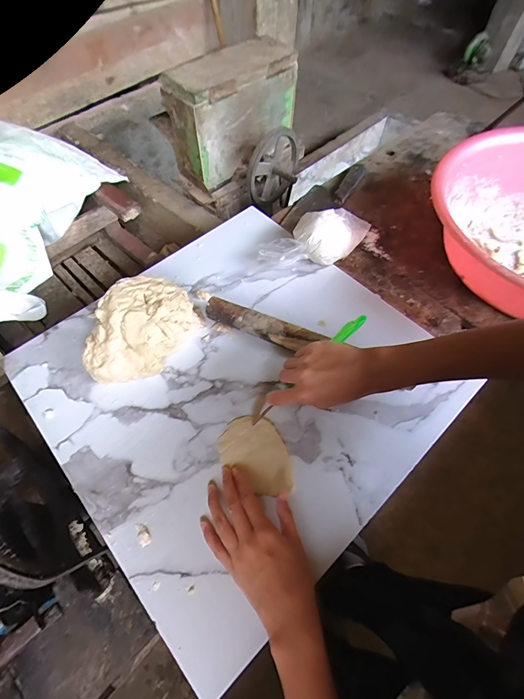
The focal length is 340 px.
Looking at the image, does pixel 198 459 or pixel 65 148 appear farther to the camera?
pixel 65 148

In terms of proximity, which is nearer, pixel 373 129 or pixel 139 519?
pixel 139 519

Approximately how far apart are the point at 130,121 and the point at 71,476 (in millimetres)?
1464

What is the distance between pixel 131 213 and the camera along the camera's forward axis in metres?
0.883

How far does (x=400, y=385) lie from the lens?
1.166 feet

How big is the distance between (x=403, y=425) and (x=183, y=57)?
72.31 inches

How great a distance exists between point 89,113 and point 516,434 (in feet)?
6.462

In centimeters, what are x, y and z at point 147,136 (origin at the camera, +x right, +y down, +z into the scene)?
(-49.0, -91.1, 145.5)

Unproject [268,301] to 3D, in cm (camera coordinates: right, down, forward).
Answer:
(1.0, -7.8, 55.2)

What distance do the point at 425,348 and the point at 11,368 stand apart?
1.794 ft

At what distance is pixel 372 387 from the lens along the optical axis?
36.2 centimetres

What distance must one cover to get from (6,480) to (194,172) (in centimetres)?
81.5

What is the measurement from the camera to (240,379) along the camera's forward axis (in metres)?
0.479

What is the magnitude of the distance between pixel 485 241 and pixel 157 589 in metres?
0.721

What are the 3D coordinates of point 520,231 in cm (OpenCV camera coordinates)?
(47.0, -21.4, 61.9)

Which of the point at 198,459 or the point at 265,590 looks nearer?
the point at 265,590

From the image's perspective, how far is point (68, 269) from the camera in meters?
1.089

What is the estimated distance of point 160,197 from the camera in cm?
101.3

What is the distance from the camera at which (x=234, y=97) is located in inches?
31.99

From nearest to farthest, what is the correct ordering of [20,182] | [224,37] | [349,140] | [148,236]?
[20,182], [148,236], [224,37], [349,140]

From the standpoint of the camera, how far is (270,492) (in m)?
0.398

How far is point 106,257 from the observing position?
111.3 cm

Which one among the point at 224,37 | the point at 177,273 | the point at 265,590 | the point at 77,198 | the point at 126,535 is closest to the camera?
the point at 265,590
